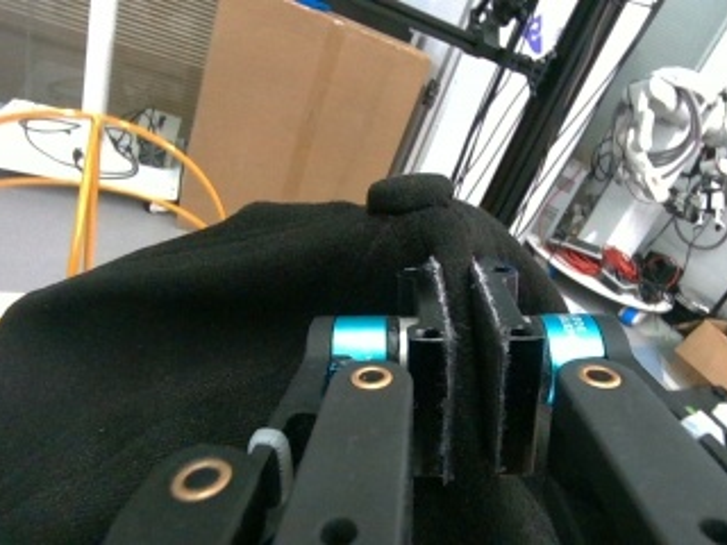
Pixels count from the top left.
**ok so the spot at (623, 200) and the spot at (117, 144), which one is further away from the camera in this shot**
The spot at (623, 200).

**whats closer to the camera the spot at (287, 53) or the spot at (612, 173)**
The spot at (287, 53).

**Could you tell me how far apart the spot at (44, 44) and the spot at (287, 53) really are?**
118 centimetres.

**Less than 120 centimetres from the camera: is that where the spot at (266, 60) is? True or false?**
False.

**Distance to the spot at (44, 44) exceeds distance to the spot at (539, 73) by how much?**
97 centimetres.

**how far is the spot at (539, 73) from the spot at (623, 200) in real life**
183 centimetres.

